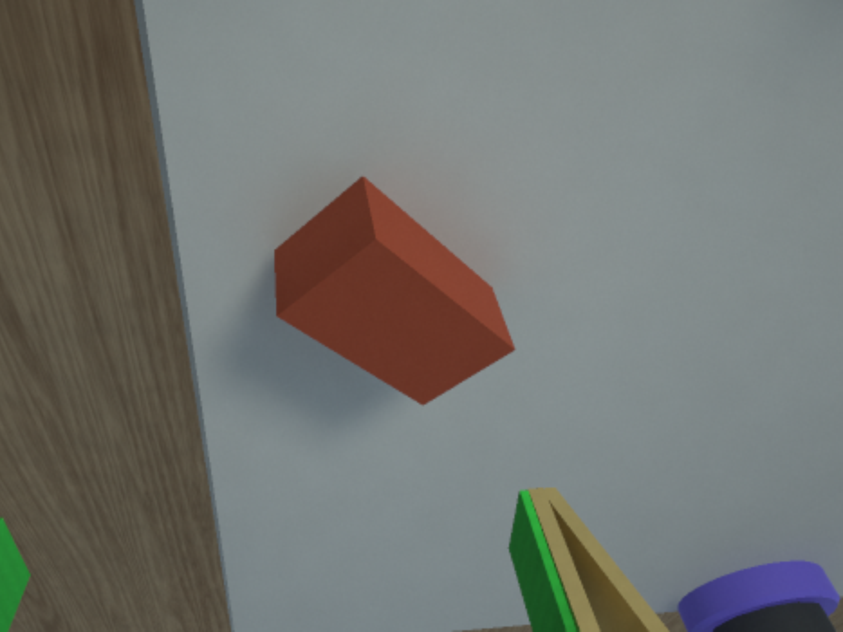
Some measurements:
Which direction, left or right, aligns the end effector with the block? Right.
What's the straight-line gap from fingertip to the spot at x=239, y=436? 5.9 inches.
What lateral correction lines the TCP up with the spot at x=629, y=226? Right 3.8 inches.
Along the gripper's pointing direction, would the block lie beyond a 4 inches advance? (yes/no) No.
